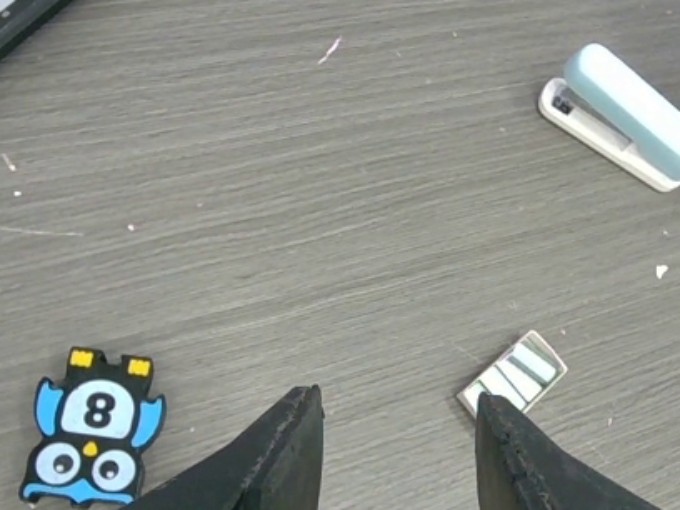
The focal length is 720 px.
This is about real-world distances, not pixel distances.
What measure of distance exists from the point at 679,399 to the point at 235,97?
30.7 centimetres

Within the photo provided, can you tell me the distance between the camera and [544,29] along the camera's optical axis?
0.478 metres

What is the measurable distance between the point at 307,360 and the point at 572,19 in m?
0.300

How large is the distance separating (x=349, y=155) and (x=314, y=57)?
0.215 feet

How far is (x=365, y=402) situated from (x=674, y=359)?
0.625 feet

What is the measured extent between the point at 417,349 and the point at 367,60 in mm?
179

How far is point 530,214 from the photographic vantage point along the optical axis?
0.425 m

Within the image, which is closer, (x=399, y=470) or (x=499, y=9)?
(x=399, y=470)

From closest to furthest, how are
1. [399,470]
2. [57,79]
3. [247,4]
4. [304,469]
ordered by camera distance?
[304,469], [399,470], [57,79], [247,4]

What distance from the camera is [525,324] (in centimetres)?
39.8

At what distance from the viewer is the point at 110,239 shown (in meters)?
0.373

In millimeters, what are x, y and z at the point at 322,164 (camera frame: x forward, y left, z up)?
(410, 9, 50)

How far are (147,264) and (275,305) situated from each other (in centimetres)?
6.7

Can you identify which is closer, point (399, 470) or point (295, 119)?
point (399, 470)

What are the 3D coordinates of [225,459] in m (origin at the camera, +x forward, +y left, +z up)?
(0.102, 0.016, -0.029)

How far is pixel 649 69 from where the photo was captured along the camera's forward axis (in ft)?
1.591

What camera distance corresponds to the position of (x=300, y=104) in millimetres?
422

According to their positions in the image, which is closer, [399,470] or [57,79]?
[399,470]

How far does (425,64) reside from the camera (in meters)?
0.450

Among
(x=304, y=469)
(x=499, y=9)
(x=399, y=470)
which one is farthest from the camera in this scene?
(x=499, y=9)

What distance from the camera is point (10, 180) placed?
1.228 feet

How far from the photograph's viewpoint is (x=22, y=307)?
35.2 centimetres

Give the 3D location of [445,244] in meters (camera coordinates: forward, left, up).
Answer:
(0.406, -0.061, 0.006)
